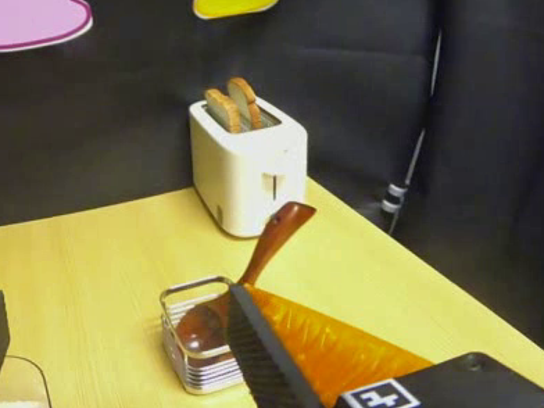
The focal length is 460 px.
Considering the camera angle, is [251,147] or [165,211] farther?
[165,211]

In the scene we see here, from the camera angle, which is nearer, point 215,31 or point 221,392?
point 221,392

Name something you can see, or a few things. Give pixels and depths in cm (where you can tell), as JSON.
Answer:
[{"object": "wooden table", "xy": [68, 262], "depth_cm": 58.3}, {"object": "white toaster", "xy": [249, 163], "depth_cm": 58.4}, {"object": "wooden spoon", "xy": [253, 262], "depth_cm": 43.4}, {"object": "wire chopstick holder", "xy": [201, 364]}]

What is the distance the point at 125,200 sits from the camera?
73.1cm

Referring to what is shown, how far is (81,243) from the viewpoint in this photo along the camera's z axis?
24.50 inches

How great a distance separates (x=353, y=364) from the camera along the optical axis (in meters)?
0.11

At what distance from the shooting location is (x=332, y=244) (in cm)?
64.5

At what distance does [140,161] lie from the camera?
68.9 cm

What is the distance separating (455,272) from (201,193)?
1.847ft

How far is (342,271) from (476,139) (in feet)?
1.34

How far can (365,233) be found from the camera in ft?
2.18

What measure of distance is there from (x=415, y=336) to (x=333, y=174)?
48.2cm

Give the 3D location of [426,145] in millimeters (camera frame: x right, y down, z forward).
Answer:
(321, -113, 874)

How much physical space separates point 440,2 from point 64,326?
34.01 inches

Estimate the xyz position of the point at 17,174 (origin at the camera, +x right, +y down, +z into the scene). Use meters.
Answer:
(-0.364, -0.039, 0.571)

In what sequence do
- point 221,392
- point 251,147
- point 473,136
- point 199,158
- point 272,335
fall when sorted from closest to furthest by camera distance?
point 272,335 → point 221,392 → point 251,147 → point 199,158 → point 473,136

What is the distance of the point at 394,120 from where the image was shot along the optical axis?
0.87m

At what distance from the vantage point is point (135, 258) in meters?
0.61
